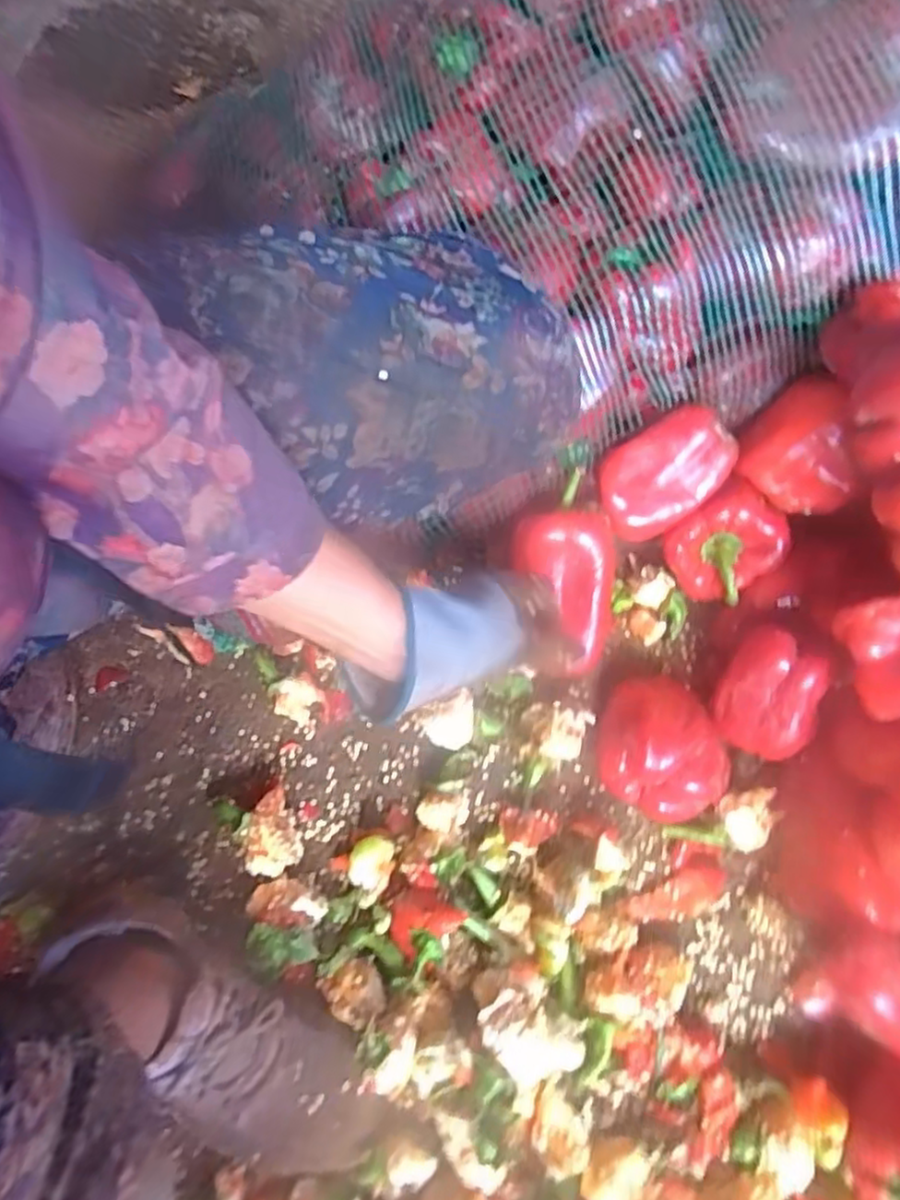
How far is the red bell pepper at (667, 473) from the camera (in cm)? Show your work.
Endpoints: (603, 513), (729, 431)
Real span ≈ 10.8 cm
Span in the image = √((729 - 603)² + (513 - 431)²) = 150 px
Focal length ≈ 690 px
Depth = focal length × real span / span in the image = 690 × 10.8 / 150 = 49.7 cm
